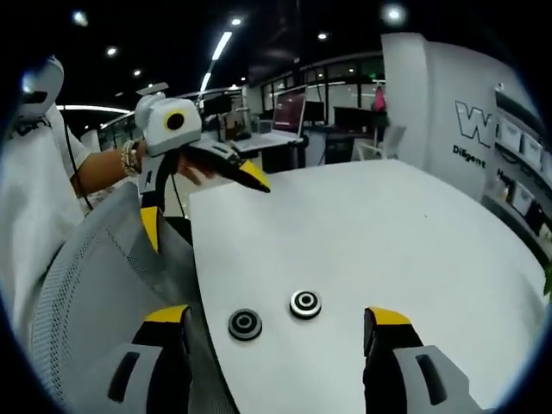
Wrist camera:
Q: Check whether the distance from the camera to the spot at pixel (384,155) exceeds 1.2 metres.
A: Yes.
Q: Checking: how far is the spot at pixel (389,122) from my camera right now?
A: 1.73 metres.
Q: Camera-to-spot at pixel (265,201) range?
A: 0.50 metres.
